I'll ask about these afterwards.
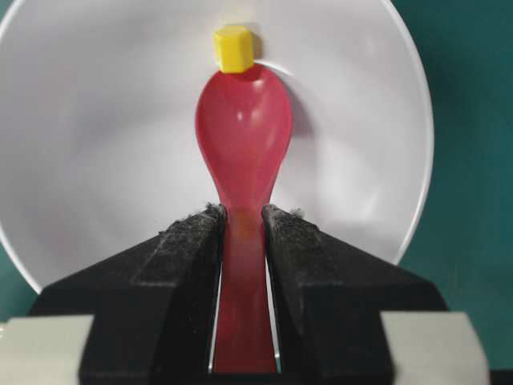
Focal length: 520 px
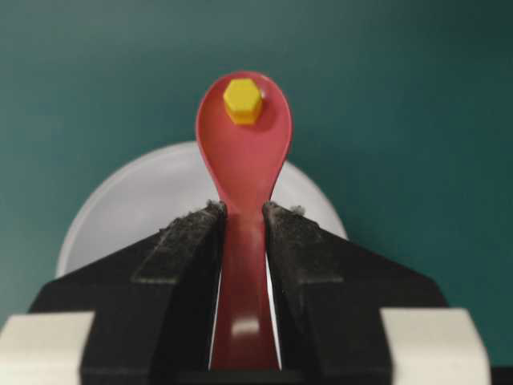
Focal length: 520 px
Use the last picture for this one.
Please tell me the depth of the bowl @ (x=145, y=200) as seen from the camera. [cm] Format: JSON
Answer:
{"estimate_cm": 30.8}
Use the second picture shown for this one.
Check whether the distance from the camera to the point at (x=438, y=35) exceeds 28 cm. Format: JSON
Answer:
{"estimate": true}
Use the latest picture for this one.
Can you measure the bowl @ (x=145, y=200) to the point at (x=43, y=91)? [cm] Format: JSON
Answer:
{"estimate_cm": 14.6}
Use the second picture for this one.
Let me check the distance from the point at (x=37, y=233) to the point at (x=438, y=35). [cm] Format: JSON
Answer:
{"estimate_cm": 33.9}
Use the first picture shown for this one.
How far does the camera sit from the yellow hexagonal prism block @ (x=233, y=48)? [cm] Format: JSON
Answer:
{"estimate_cm": 19.7}
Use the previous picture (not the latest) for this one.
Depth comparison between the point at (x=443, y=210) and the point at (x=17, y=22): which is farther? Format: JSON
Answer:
{"estimate": "point at (x=443, y=210)"}
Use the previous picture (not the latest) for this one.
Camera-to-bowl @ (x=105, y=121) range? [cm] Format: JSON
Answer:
{"estimate_cm": 22.0}
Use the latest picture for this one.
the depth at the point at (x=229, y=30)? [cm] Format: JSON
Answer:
{"estimate_cm": 41.5}
